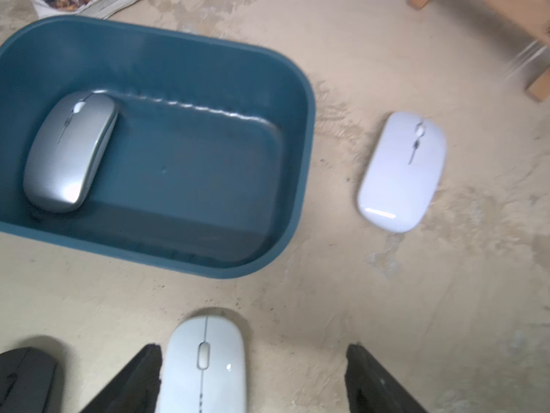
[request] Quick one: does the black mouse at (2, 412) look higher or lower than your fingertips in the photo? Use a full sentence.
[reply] In the photo, the black mouse at (2, 412) appears lower than the fingertips.
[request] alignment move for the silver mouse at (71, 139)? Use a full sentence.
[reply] For the TCP to aim directly at the silver mouse at (71, 139), the required in-plane correction is 0.159 m to the left and 0.050 m up.
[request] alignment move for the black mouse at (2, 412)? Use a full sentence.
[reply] For the TCP to aim directly at the black mouse at (2, 412), the required in-plane correction is 0.168 m to the left and 0.093 m down.
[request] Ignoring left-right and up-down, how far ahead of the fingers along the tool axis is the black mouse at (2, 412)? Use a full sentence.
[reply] The remaining forward travel before the fingers are even with the black mouse at (2, 412) is 0.031 m.
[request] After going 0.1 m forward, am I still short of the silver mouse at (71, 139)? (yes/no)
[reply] yes
